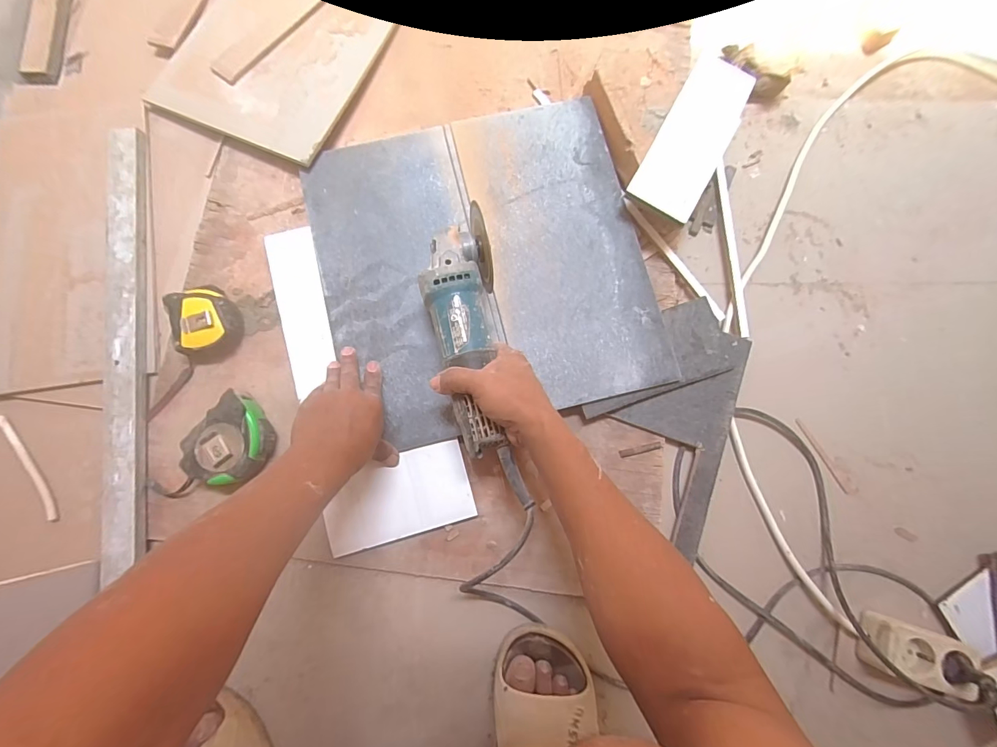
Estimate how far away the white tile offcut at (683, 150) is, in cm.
52.8
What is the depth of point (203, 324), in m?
0.488
